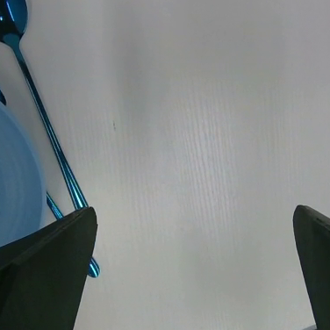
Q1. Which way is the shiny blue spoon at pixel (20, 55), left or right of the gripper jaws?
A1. left

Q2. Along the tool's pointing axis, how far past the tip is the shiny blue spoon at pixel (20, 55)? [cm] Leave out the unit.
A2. 15.0

